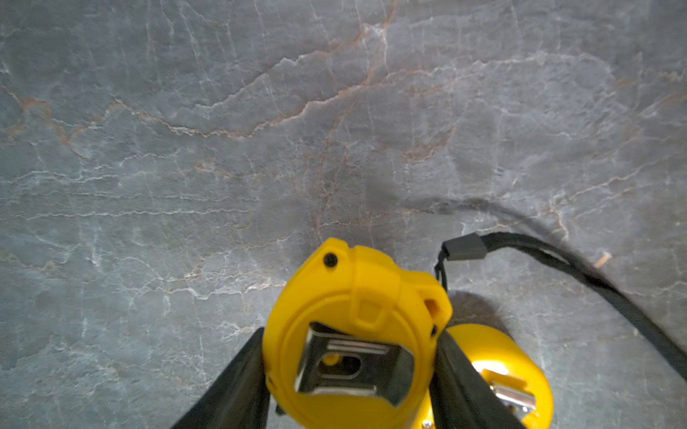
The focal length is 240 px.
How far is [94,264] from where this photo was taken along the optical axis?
13.5 cm

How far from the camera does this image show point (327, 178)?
0.394 feet

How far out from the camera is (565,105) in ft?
0.36

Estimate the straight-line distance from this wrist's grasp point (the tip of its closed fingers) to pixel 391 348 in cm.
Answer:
2.9

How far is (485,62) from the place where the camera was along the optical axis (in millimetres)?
109

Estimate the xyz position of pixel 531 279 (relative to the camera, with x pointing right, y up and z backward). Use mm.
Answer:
(93, -34, -121)

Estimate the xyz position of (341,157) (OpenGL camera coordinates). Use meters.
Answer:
(-0.002, 0.023, -0.118)

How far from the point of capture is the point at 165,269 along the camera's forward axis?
0.434ft

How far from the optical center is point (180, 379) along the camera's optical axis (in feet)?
0.46

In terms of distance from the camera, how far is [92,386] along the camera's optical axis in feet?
0.48

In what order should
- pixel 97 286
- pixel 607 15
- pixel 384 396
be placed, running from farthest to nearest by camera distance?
pixel 97 286, pixel 607 15, pixel 384 396

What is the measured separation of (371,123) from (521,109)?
0.07m

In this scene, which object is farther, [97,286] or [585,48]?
[97,286]

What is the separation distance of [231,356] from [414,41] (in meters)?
0.18

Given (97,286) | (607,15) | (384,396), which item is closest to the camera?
(384,396)

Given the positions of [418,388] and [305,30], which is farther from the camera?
[305,30]

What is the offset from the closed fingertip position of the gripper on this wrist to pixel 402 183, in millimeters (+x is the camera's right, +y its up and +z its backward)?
(27, 62, -23)

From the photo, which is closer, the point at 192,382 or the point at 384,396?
the point at 384,396

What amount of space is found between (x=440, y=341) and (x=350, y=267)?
0.04m

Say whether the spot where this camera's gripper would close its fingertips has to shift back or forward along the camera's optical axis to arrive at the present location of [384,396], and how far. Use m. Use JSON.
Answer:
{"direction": "back", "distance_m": 0.021}

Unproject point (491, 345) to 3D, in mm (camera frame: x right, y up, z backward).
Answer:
(65, -58, -108)

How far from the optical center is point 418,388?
7.8 centimetres

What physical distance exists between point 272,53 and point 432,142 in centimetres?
8.6

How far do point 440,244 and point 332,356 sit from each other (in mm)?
75

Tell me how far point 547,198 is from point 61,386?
0.962 feet

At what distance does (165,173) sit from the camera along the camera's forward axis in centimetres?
12.5

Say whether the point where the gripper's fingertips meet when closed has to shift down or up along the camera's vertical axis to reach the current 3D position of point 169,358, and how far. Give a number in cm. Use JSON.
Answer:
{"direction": "down", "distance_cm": 3.1}
